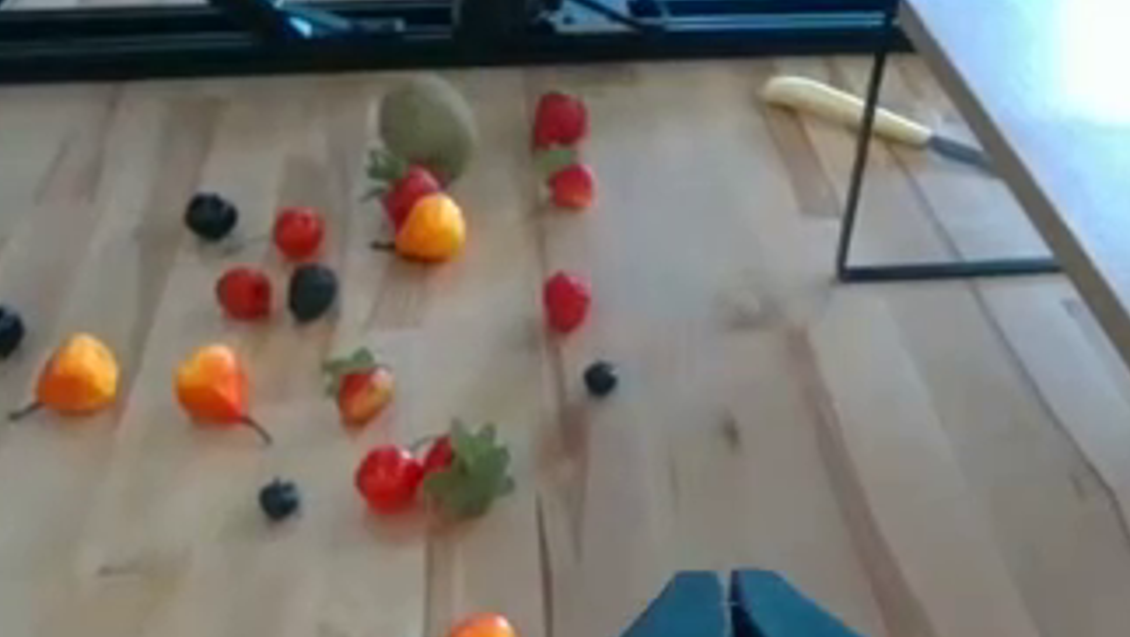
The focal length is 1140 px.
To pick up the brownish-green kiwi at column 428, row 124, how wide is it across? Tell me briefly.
The real-world width of the brownish-green kiwi at column 428, row 124 is close to 58 mm.

